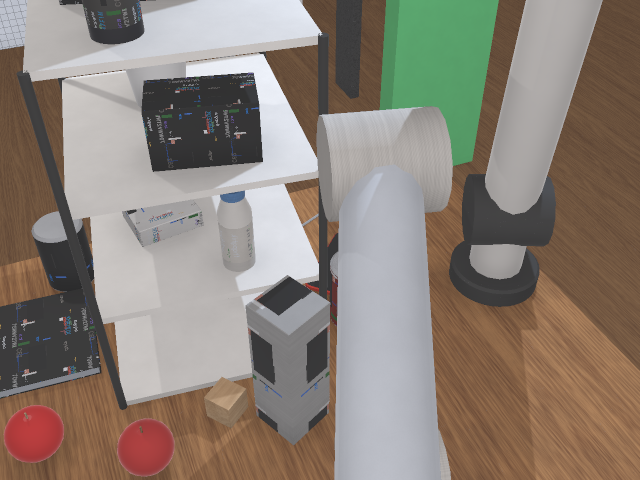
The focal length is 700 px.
(1) Check if the box at [202, 121] is closer to camera than the block at [226, 402]. Write 1 for yes and 0 for no.
Solution: 1
(2) Identify the one closer to the camera: the can at [60, 252] or the spot at [628, 1]. Answer in a sentence.
Solution: For the can at [60, 252] versus the spot at [628, 1], closer to the camera is the can at [60, 252].
(3) Guess how far the spot at [58, 378] is from the lens. Answer in a sentence.
Solution: The distance from the camera to the spot at [58, 378] comes out to 96.5 cm.
(4) how far the block at [226, 402] from the box at [202, 121]
Answer in a sentence.
Solution: The distance from the block at [226, 402] to the box at [202, 121] is 36.4 cm.
(5) Which object, the spot at [503, 477] or the spot at [91, 334], has more distance to the camera? Answer in a sentence.
Solution: From the camera's viewpoint, the farther of the spot at [503, 477] and the spot at [91, 334] is the spot at [91, 334].
